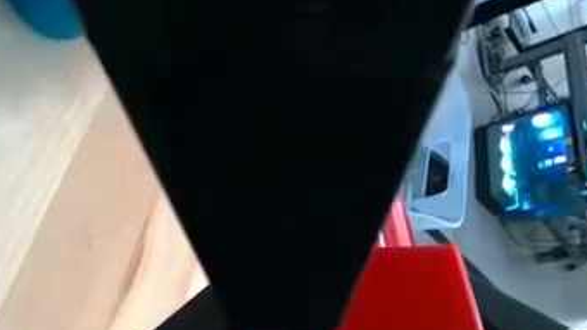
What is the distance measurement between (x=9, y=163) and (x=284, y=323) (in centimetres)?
20.9

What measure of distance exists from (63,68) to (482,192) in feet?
10.097

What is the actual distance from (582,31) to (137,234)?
12.636ft

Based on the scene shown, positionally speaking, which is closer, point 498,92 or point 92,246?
point 92,246

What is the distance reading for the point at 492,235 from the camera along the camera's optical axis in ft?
10.109

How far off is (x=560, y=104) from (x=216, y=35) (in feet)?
11.302

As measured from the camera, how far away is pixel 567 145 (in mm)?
2953

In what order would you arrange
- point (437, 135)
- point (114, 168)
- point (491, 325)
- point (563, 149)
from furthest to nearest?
point (563, 149) → point (437, 135) → point (114, 168) → point (491, 325)

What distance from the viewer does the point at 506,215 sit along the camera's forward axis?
124.69 inches

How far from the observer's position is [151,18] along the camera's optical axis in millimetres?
41

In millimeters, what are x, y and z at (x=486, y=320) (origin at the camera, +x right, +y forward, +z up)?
(27, 79, -22)

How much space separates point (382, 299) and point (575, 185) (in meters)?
3.152

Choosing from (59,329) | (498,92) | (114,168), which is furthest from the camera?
(498,92)

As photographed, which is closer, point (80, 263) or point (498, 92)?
point (80, 263)

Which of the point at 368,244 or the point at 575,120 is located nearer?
the point at 368,244

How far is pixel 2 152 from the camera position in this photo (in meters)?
0.232

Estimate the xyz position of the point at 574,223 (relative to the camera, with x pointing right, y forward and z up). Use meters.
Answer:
(1.699, 3.437, -0.359)

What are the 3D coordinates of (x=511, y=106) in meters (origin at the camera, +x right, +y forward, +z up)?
(1.426, 3.745, 0.380)

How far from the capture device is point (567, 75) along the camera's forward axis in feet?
11.243

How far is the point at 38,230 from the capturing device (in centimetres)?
23.5

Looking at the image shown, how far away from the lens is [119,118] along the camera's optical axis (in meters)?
0.286

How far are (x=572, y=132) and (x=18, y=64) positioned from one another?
314.4 centimetres

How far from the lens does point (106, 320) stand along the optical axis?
248 millimetres
